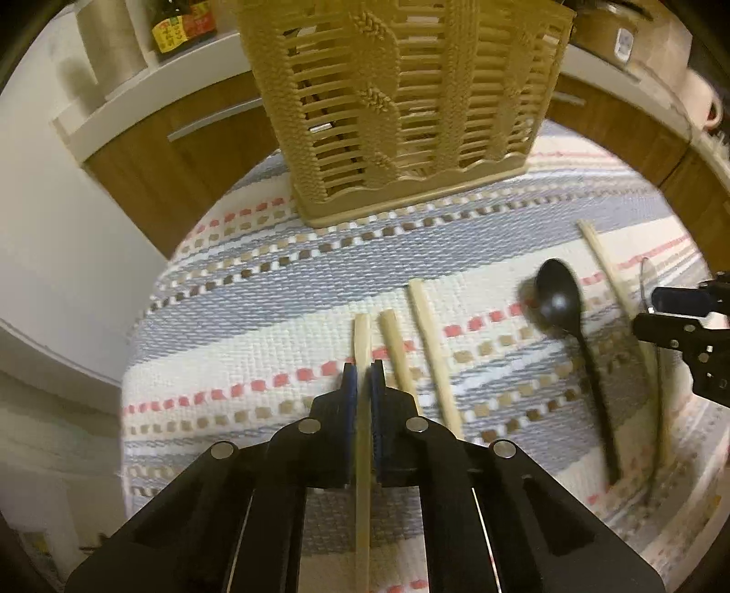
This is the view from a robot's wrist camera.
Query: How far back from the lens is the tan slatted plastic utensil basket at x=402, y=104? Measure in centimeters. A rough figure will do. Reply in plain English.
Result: It's 11 centimeters away.
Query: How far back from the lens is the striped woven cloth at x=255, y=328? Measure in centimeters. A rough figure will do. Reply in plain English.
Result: It's 15 centimeters away.
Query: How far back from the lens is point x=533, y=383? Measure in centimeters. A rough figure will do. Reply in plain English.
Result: It's 12 centimeters away.
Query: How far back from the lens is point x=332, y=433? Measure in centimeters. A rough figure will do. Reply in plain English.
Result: It's 8 centimeters away.
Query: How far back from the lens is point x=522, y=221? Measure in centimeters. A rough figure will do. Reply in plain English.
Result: It's 16 centimeters away.
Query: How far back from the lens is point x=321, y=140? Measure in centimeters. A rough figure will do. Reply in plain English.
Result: It's 12 centimeters away.
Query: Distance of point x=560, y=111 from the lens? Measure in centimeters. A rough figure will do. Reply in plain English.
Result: 30 centimeters from the camera.
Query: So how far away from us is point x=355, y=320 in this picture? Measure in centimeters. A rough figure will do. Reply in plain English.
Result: I'd estimate 14 centimeters.
